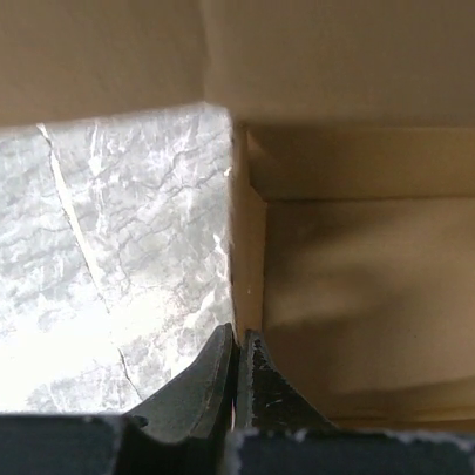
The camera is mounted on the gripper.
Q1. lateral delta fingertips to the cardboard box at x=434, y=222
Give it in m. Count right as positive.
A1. 0.076

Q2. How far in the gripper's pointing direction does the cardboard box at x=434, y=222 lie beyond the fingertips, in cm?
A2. 5.7

